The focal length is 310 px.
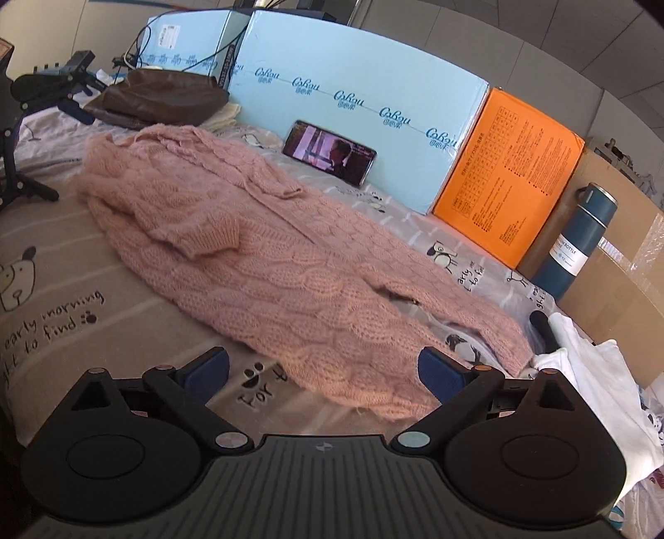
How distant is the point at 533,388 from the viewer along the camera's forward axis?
0.229 feet

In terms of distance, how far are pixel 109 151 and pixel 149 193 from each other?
107 mm

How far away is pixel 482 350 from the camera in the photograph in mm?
246

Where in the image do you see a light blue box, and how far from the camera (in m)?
(357,71), 0.452 m

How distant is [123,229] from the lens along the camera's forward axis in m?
0.21

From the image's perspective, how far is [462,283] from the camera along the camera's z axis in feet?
1.10

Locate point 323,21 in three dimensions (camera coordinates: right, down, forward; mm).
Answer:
(3, -463, 423)

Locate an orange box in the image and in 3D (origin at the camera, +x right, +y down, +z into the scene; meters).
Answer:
[511,174], at (0.338, -0.180, 0.457)

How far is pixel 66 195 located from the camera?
0.731 ft

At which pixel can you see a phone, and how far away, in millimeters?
(330,152), 521 millimeters

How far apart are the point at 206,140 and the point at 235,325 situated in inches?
12.60

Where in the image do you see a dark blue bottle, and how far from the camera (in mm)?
(581,241), 349 mm

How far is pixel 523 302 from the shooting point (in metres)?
0.33

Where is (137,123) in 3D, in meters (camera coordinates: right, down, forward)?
(-0.305, -0.253, 0.403)

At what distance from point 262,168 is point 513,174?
1.403 ft

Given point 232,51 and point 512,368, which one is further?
point 232,51

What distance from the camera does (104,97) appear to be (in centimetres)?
37.0

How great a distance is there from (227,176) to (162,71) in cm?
44.0

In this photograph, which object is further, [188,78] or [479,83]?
[188,78]

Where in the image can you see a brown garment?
[162, 95]

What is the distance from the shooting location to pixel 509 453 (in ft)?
0.15

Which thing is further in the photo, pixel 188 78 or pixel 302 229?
pixel 188 78

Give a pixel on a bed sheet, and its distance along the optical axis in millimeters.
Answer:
(62, 265), 163 millimeters
